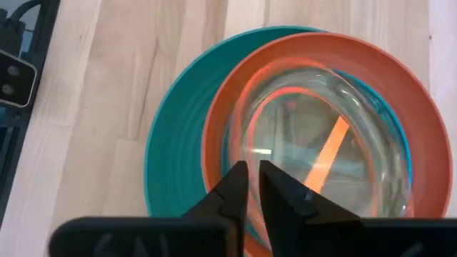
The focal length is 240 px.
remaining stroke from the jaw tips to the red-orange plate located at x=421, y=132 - 8.3 cm.
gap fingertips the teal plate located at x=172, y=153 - 11.2 cm.
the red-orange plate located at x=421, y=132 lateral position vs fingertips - Right: 14.8 cm.
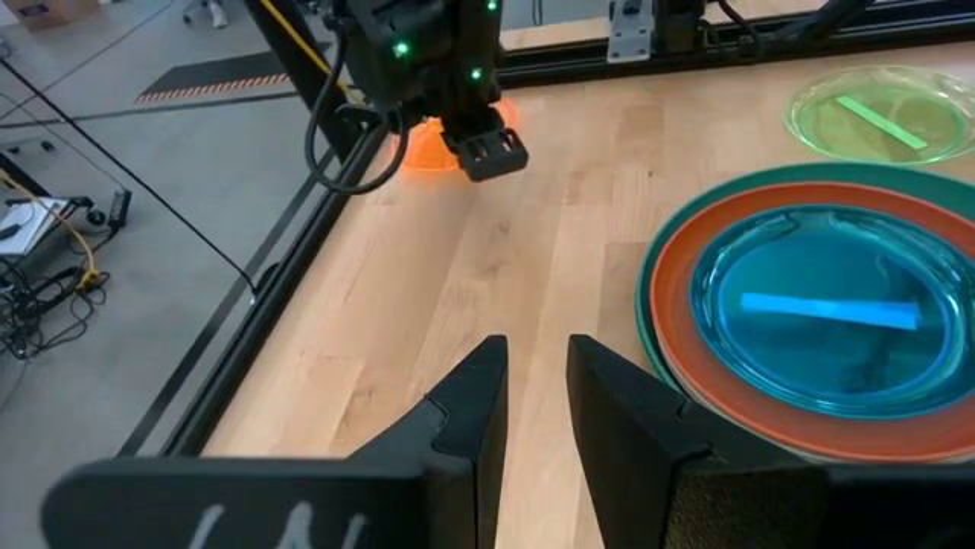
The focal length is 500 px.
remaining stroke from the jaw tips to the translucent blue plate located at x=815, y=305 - 19.8 cm.
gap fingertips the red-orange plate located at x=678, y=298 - 25.3 cm.
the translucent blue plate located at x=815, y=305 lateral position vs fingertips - Right: 20.0 cm.
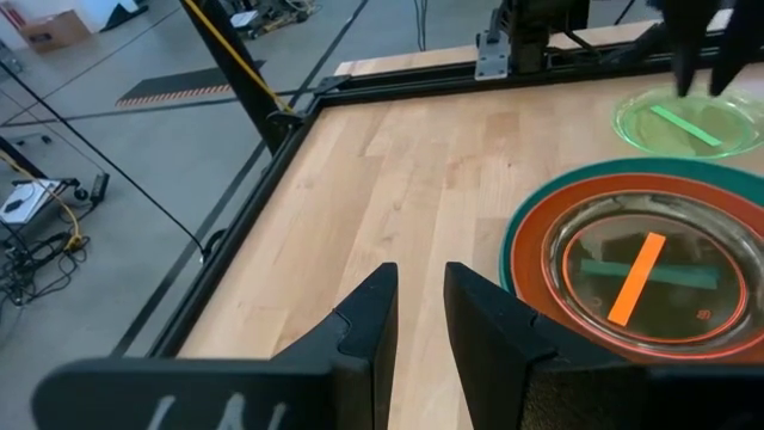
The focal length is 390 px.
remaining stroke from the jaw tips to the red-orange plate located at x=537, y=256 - 21.3 cm.
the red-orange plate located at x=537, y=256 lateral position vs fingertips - Right: 12.4 cm.
